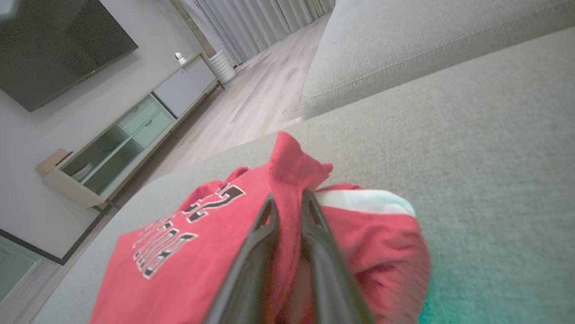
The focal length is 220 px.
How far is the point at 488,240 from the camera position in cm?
9.4

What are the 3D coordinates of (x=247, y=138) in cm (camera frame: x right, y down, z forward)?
(-24.9, -25.6, 135.7)

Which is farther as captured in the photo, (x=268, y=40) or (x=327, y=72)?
(x=268, y=40)

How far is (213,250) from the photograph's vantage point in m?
0.09

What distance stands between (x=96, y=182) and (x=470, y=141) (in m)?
2.19

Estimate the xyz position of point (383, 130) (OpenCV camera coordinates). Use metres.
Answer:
(0.079, -0.041, 0.183)

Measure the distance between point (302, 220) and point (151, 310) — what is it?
0.06 m

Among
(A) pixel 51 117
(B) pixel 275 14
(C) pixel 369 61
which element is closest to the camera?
(C) pixel 369 61

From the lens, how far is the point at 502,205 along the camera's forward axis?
0.10 m

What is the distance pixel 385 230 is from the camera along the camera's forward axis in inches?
3.48

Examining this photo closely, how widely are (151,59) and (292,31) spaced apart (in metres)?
1.90

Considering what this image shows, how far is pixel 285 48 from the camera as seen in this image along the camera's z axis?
2624mm

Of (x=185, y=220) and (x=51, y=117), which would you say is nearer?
(x=185, y=220)

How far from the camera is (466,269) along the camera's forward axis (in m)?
0.09

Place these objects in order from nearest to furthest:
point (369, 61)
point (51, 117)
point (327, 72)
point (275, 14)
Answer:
point (369, 61) < point (327, 72) < point (51, 117) < point (275, 14)

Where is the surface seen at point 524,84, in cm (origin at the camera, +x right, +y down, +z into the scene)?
(16.1, -6.5, 14.2)

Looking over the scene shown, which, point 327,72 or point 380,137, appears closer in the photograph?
point 380,137

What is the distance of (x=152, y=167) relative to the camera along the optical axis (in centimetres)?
209.2

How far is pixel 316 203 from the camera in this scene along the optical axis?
9.0cm

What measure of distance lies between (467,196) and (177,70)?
8.957 feet

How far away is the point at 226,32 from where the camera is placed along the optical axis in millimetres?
3356

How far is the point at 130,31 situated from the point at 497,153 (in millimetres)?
3171

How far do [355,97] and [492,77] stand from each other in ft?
0.81
